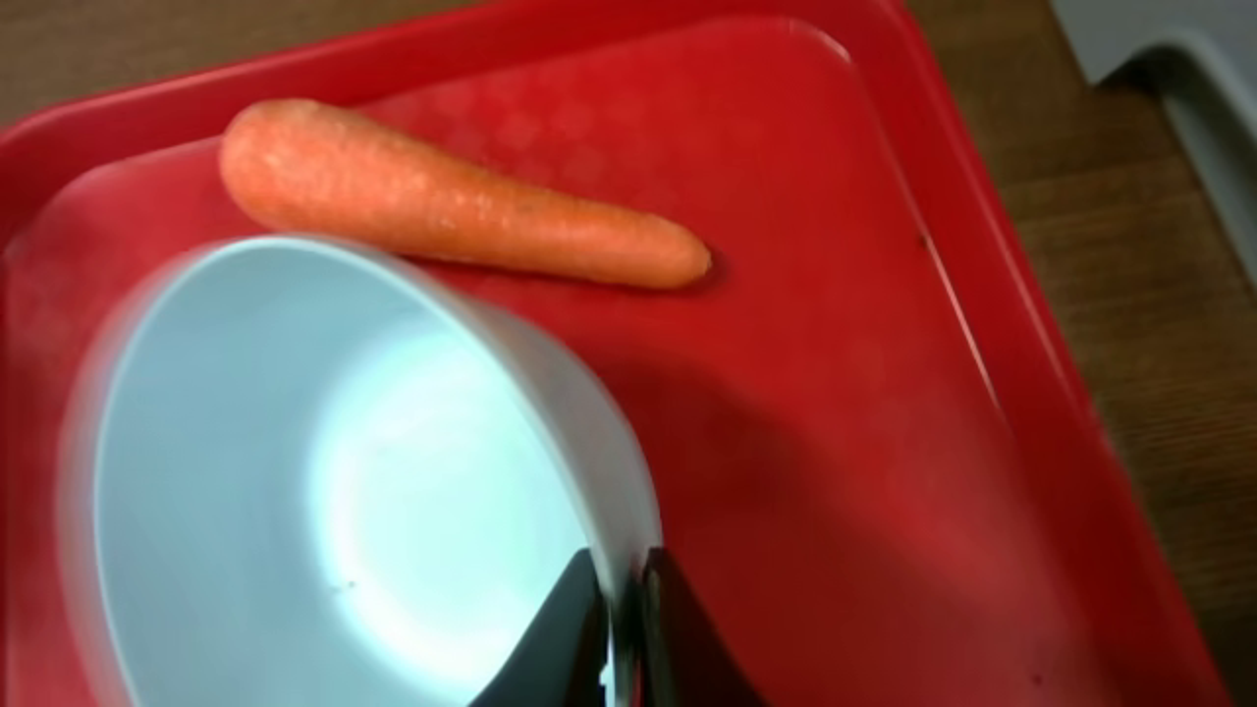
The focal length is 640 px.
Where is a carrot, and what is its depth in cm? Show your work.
Pixel: (328, 175)
Edges: (220, 151), (701, 243)
Size in the image = sqrt((701 - 220)^2 + (243 - 151)^2) = 490 px
Real size: about 12.8 cm
Depth = focal length * real size / size in the image = 640 * 12.8 / 490 = 16.7 cm
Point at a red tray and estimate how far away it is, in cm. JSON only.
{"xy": [914, 546], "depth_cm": 16.6}
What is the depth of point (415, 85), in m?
0.204
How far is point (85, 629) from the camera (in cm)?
16.5
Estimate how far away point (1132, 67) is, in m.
0.201
